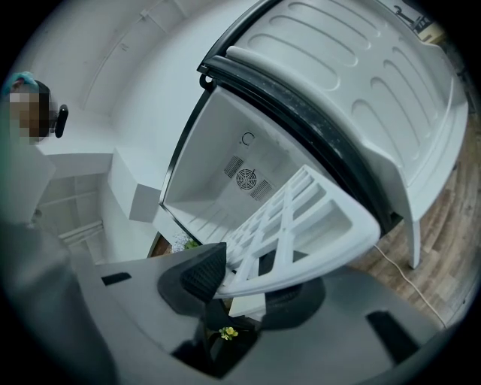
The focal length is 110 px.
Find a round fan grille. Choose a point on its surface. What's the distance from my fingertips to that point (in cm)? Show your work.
Where the fingertips would meet: at (233, 244), depth ≈ 10.7 cm
Round fan grille: at (247, 180), depth ≈ 42.7 cm
Ahead = object depth - fingertip depth = 42.7 - 10.7 = 32.0 cm
Right of the fingertips ≈ 3.3 cm
Down from the fingertips ≈ -9.6 cm
Straight-line distance = √(ahead² + right² + down²) = √(32.0² + 3.3² + (-9.6)²) = 33.6 cm
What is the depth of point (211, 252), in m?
0.085
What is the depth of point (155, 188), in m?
0.671
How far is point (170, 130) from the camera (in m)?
0.625
